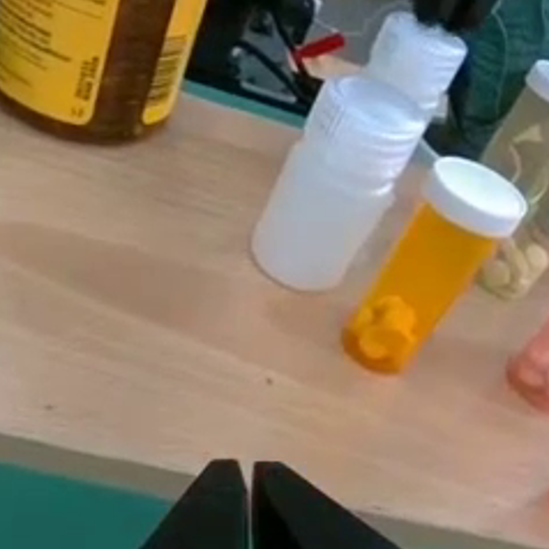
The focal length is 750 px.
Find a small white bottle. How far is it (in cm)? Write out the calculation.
Position in the image: (331, 197)
Opposite edges: (287, 284), (387, 84)
Size in the image = √((387 − 287)² + (284 − 84)²) = 224 px
Physical size ≈ 6.5 cm
Distance = focal length × physical size / size in the image = 750 × 6.5 / 224 = 21.8 cm
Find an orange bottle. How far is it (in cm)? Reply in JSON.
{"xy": [469, 213], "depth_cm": 18.5}
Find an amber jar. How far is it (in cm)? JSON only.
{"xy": [91, 28], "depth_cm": 22.7}
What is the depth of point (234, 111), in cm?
31.3
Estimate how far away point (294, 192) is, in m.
0.23
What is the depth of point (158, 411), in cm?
18.6
